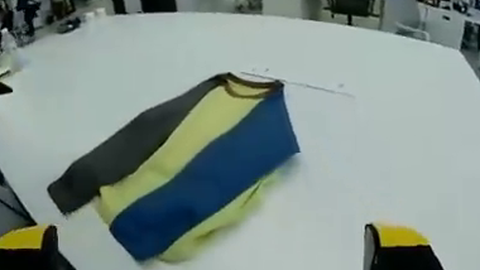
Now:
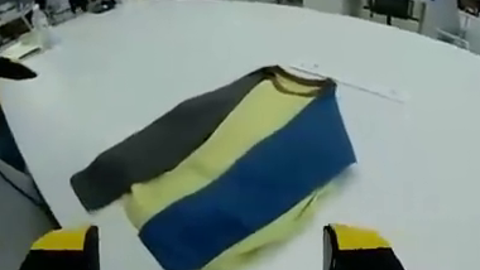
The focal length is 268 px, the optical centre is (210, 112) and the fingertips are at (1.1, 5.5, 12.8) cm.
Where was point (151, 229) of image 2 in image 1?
[119, 224]
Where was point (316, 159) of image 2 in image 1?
[262, 152]
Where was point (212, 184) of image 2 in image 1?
[170, 182]
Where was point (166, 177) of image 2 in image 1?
[128, 179]
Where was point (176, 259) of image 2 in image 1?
[142, 247]
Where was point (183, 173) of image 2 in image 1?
[144, 174]
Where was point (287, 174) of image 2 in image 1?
[236, 168]
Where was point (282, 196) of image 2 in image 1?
[231, 186]
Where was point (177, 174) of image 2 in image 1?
[138, 176]
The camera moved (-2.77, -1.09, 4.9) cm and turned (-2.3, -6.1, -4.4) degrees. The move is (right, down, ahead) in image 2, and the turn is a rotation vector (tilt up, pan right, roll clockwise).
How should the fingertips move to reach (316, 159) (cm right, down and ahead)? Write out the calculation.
In image 1: (262, 152)
Lens distortion: too large to triangulate
Depth by eye: about 34.3 cm
Right of the camera: about 14.5 cm
Down from the camera: about 6.5 cm
Offset = (right, down, depth) - fingertips = (14.5, 6.5, 34.3) - (1.1, 5.5, 12.8) = (13.4, 1.0, 21.5) cm
Between the fingers? no
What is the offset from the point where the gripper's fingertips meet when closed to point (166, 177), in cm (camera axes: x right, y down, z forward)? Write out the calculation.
In image 1: (128, 179)
Lens distortion: too large to triangulate
Depth by eye: about 36.2 cm
Right of the camera: about -6.2 cm
Down from the camera: about 9.1 cm
Offset = (right, down, depth) - fingertips = (-6.2, 9.1, 36.2) - (1.1, 5.5, 12.8) = (-7.3, 3.6, 23.4) cm
Between the fingers? no
